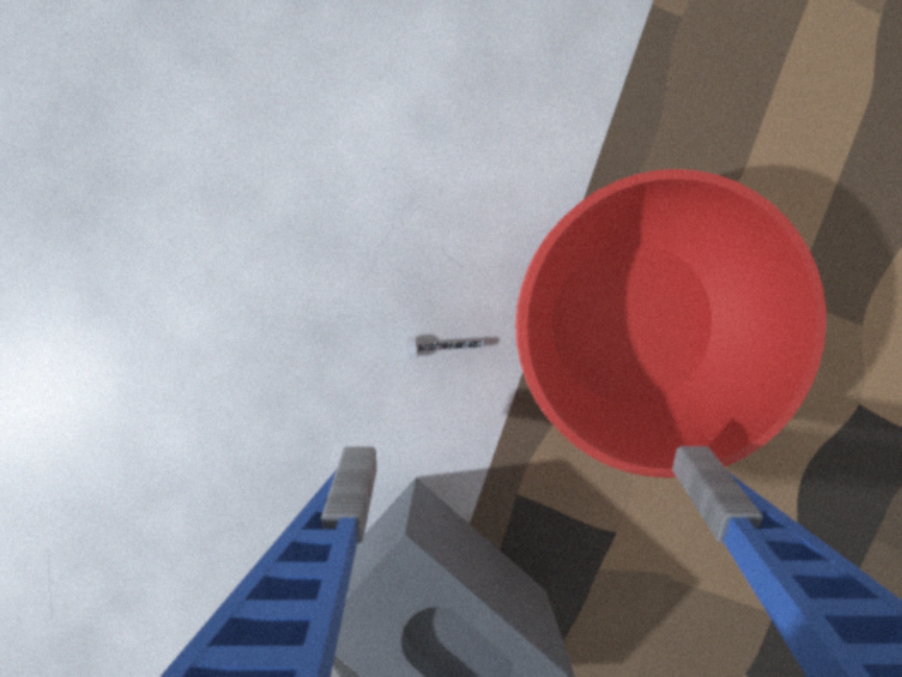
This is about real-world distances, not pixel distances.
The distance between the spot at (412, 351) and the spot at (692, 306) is 9.4cm.
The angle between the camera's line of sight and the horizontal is 87 deg.
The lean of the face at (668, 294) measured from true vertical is 90 deg.
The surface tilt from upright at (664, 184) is 6 deg.
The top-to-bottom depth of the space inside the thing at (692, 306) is 3.0cm.
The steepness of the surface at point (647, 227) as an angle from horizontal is 47 deg.
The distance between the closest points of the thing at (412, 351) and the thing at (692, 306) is 1.7cm.
